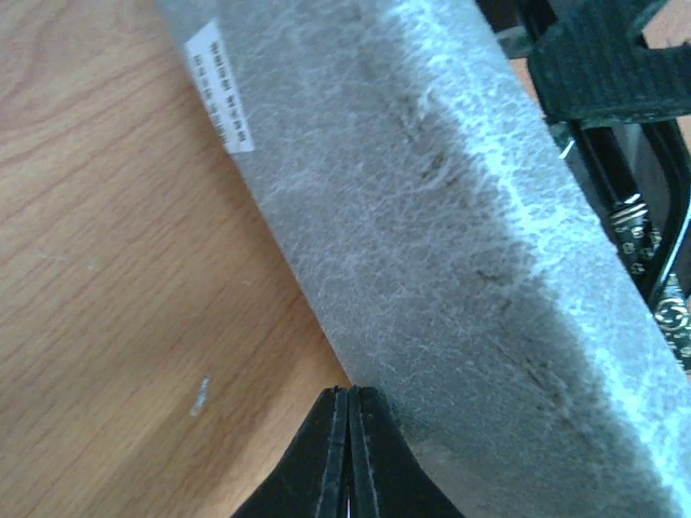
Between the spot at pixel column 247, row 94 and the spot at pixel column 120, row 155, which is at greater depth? spot at pixel column 120, row 155
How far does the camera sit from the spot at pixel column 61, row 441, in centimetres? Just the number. 9.9
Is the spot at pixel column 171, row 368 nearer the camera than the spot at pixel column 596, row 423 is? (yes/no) No
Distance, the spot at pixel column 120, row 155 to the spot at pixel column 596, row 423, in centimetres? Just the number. 12.4
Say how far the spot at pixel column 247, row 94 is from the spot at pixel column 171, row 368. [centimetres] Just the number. 7.2
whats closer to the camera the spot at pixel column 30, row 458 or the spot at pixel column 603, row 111 spot at pixel column 603, row 111
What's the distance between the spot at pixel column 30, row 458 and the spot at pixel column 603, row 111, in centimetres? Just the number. 14.2
